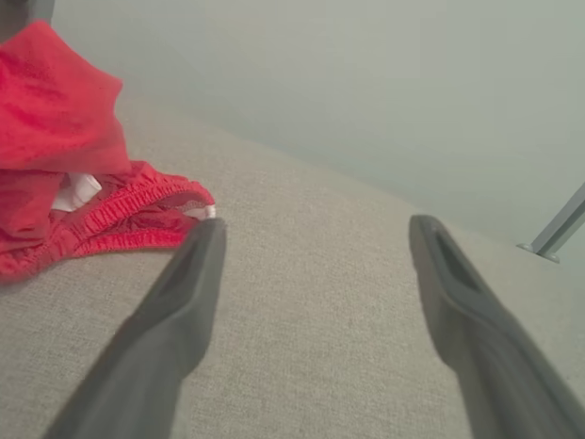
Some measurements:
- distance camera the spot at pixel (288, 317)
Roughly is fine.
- Around 0.31 meters.
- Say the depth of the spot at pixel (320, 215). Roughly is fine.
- Around 0.42 meters.
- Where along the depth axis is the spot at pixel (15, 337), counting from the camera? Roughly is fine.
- Around 0.24 meters.
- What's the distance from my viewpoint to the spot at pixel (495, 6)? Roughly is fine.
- Around 0.68 meters.
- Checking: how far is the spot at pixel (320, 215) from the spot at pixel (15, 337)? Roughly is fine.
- Around 0.26 meters.
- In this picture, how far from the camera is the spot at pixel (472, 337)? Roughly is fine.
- Around 0.07 meters.
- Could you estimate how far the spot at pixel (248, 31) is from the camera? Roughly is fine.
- Around 0.74 meters.
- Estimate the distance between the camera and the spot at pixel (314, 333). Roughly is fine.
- Around 0.31 meters.
